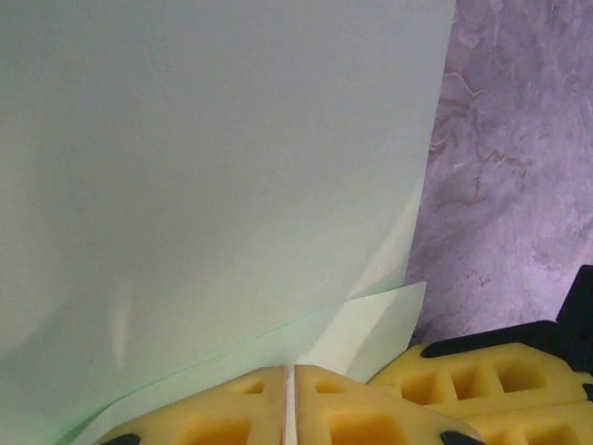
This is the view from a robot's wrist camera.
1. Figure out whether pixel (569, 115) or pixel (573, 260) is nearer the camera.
pixel (569, 115)
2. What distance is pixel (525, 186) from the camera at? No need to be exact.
around 196 millimetres
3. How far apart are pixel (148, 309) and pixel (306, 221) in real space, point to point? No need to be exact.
around 36 millimetres
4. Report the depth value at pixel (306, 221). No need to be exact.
around 89 millimetres
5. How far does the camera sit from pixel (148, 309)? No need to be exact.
around 65 millimetres
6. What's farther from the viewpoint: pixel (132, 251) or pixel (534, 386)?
pixel (534, 386)
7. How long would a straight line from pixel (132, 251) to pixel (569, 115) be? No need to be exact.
around 233 millimetres
